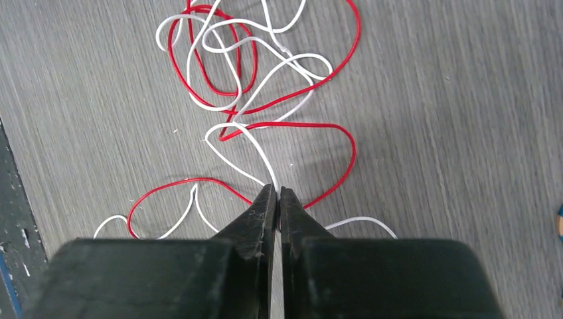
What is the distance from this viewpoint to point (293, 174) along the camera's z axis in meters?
0.179

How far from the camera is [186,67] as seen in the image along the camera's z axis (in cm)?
18.0

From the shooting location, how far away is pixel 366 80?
157 millimetres

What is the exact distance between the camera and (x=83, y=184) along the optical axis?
23.3 centimetres

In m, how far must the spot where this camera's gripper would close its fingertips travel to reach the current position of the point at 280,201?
0.027

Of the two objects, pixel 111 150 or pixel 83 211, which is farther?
pixel 83 211

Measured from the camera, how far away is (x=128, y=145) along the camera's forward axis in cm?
21.3

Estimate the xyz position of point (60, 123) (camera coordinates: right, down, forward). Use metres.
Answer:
(-0.181, -0.029, 0.230)

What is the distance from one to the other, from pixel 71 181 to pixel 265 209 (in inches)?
8.41

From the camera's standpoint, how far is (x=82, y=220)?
0.241 meters

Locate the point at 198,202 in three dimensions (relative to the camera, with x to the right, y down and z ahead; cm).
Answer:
(-6.0, 3.0, 20.3)

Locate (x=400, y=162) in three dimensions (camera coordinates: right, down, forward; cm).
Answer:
(6.5, 0.1, 15.9)

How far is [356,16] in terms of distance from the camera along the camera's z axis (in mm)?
151

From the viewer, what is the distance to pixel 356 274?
0.032m

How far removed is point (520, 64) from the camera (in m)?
0.136

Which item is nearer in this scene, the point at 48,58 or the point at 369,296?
the point at 369,296

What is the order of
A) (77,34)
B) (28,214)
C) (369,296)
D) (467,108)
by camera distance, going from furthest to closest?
(28,214), (77,34), (467,108), (369,296)

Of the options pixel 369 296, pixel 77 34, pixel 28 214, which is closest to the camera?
pixel 369 296

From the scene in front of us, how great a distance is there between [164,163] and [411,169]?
6.42 inches

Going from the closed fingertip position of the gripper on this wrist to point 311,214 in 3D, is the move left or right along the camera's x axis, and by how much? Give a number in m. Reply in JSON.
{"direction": "right", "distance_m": 0.021}

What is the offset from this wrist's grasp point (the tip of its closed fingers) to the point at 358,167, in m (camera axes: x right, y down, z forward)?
(0.047, -0.013, 0.017)

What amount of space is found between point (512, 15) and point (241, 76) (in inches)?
5.57

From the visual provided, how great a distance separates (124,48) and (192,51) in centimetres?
6.2

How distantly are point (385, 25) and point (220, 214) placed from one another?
0.154 m

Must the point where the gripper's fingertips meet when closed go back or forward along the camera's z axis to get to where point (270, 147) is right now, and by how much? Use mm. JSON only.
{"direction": "forward", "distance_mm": 31}
